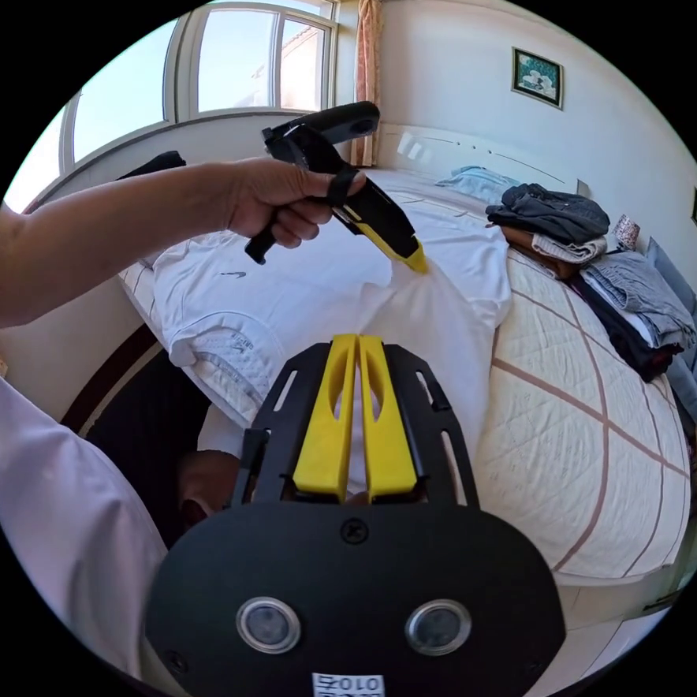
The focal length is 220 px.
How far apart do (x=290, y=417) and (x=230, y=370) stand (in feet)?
0.606

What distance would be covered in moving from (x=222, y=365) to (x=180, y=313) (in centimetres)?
13.9

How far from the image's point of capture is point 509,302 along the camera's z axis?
0.265 meters

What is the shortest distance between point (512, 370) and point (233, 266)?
0.404m

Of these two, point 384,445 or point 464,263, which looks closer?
point 384,445

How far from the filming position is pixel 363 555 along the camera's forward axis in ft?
0.118

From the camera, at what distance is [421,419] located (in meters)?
0.073

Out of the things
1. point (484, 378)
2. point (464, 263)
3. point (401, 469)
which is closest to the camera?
point (401, 469)

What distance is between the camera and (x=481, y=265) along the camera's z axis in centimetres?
34.6

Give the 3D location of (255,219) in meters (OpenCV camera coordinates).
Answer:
(-0.082, -0.114, 0.169)

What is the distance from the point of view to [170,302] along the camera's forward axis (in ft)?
0.977

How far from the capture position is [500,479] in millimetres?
129

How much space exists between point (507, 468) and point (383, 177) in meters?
1.628

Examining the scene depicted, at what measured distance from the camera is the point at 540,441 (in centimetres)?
13.8

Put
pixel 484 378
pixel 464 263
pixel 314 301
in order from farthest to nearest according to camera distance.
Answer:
pixel 464 263
pixel 314 301
pixel 484 378

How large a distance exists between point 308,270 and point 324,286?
0.050m

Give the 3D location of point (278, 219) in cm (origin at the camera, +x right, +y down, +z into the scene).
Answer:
(-6.4, -11.7, 17.7)

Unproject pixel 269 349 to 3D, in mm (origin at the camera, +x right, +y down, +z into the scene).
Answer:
(-79, 0, 212)

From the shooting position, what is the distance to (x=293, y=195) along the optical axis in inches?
6.11

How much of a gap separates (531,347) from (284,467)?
28.2cm

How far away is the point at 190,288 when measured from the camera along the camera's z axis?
29.4 cm

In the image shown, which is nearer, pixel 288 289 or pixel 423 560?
pixel 423 560

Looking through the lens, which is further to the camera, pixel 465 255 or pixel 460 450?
pixel 465 255
